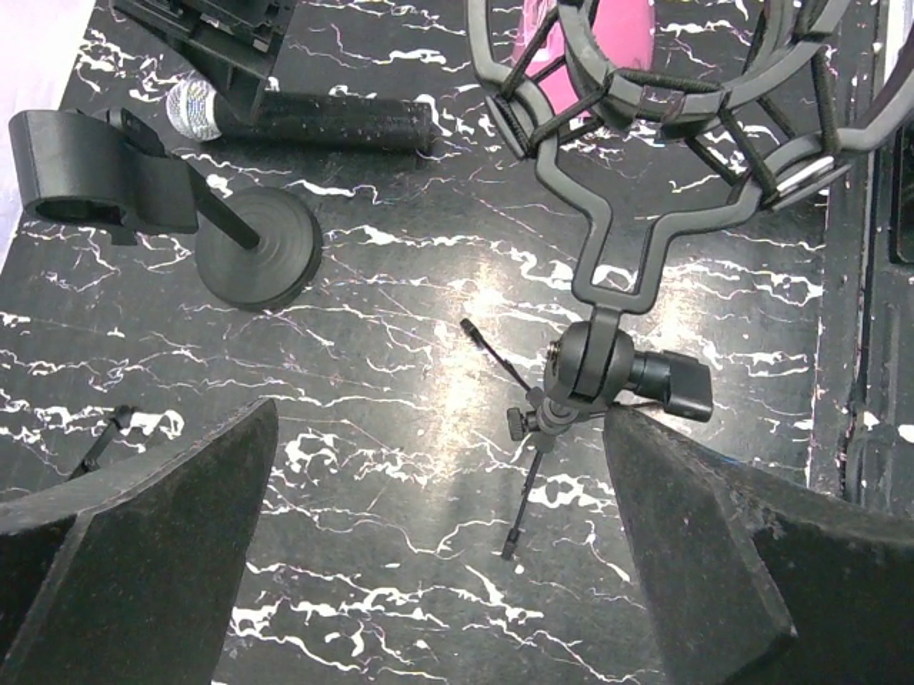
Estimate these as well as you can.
How long is a straight line from the fingertips to the microphone @ (309, 120)? Report lengths in metres.
About 0.403 m
